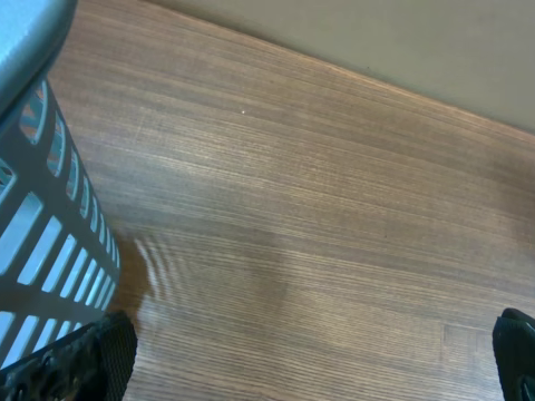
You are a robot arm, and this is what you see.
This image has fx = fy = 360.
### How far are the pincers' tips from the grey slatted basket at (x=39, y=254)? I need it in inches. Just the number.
4.6

